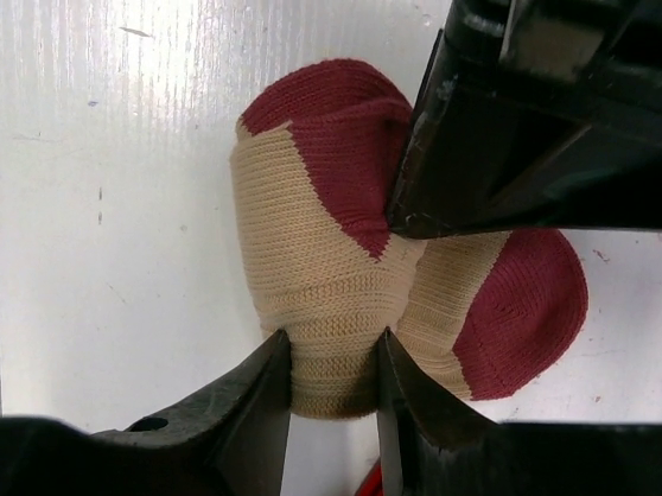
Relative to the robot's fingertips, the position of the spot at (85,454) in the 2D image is lower.
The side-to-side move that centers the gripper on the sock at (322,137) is 2 mm to the left.
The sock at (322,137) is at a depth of 117 mm.
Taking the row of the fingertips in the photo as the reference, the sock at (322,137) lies above it.
